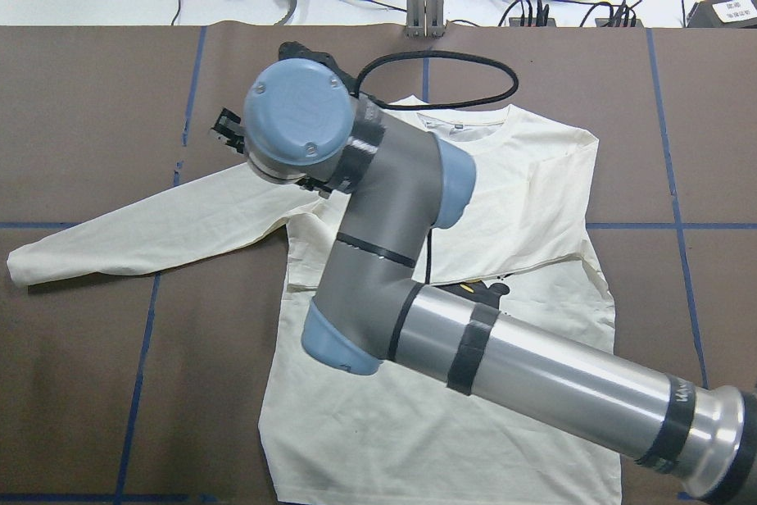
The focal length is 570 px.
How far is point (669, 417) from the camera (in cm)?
43.6
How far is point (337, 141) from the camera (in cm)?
43.2
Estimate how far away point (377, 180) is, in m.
0.471
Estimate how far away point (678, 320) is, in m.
0.852
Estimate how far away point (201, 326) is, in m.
0.834
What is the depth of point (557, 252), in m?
0.880
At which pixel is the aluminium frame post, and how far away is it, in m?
(424, 18), 0.990 m
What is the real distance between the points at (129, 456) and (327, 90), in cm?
60.5
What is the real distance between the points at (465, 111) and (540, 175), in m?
0.185
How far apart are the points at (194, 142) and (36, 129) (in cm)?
26.7
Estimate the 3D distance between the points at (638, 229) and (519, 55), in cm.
38.9
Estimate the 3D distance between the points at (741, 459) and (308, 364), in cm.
57.2
